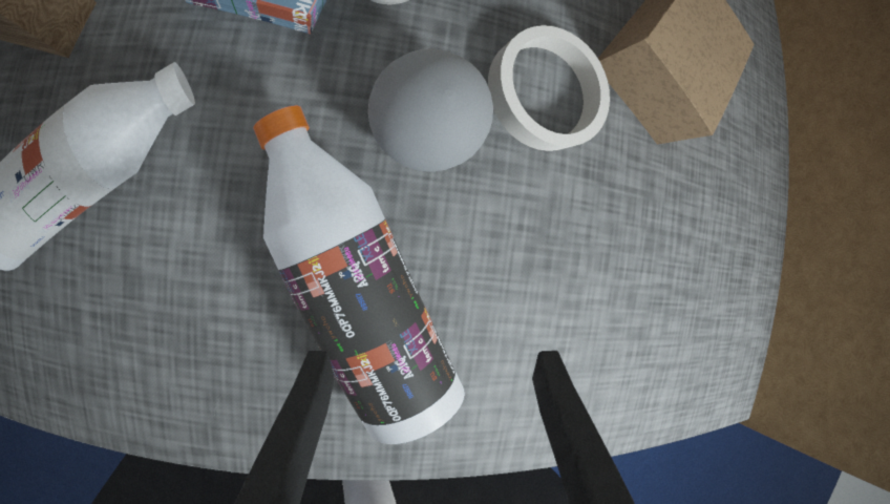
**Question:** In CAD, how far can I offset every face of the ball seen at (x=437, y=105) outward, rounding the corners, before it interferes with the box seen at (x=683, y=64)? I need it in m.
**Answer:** roughly 0.125m

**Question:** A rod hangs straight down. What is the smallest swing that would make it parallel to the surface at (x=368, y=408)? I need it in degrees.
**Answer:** roughly 47 deg

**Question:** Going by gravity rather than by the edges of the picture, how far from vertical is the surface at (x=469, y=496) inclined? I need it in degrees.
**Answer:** roughly 0 deg

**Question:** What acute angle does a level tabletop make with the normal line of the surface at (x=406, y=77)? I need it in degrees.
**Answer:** roughly 52 deg

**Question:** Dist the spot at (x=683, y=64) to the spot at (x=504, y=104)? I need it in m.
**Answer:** roughly 0.147m

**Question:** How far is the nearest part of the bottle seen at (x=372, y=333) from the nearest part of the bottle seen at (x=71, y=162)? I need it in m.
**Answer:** roughly 0.044m

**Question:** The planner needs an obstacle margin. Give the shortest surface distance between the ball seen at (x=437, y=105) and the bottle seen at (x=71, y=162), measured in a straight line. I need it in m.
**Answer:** roughly 0.107m

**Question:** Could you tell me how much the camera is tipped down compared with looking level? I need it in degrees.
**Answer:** roughly 73 deg

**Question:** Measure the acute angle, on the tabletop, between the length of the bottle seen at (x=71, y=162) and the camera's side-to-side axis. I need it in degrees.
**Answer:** roughly 27 deg

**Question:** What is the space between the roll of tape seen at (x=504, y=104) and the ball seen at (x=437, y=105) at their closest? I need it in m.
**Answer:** roughly 0.022m

